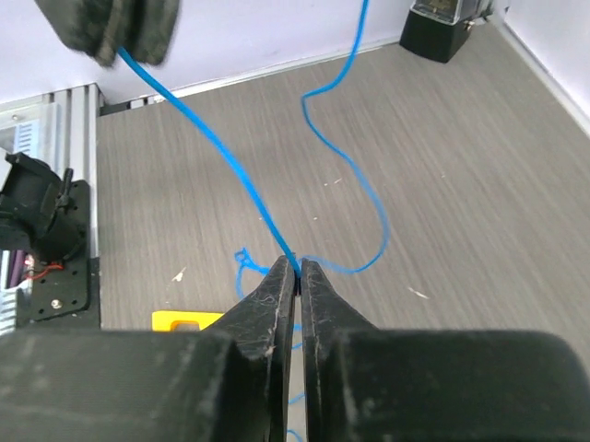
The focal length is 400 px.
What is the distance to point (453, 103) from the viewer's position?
61.1 centimetres

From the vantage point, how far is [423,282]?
474mm

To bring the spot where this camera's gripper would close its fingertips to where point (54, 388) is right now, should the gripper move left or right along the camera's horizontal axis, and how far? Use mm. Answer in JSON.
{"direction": "left", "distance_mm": 20}

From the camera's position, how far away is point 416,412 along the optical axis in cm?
3.1

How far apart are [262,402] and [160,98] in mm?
716

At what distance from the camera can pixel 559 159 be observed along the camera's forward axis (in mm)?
544

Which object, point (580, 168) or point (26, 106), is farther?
point (26, 106)

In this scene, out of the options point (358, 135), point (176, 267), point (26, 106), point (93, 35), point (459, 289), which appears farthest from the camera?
point (26, 106)

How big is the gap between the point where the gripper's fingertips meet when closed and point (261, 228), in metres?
0.382

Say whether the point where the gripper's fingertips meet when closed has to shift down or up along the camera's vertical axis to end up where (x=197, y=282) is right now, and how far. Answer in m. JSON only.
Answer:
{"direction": "down", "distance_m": 0.059}

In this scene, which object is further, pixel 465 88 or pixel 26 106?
pixel 26 106

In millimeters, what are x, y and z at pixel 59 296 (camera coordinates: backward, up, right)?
(-492, -92, -289)

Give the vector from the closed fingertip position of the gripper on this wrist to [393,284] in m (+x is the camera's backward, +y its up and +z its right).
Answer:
(-0.326, -0.060, 0.117)

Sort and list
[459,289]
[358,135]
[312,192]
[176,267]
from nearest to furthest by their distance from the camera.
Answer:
[459,289], [176,267], [312,192], [358,135]

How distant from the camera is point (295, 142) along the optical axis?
1.960 ft

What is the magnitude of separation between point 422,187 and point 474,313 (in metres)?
0.179

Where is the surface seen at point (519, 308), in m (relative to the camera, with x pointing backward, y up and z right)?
(-0.448, -0.101, 0.258)

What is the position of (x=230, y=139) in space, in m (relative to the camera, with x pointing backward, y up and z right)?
(-0.611, 0.124, -0.097)

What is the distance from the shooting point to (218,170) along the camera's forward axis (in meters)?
0.583

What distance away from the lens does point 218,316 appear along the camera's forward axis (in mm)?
457

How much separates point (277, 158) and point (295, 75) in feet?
0.588

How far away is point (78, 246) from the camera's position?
0.521 m

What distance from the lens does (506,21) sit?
70.7 cm

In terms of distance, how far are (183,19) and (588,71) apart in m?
0.621

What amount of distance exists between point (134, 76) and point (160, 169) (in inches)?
8.76

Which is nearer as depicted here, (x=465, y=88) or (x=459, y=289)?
(x=459, y=289)

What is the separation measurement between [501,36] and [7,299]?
85.4 cm
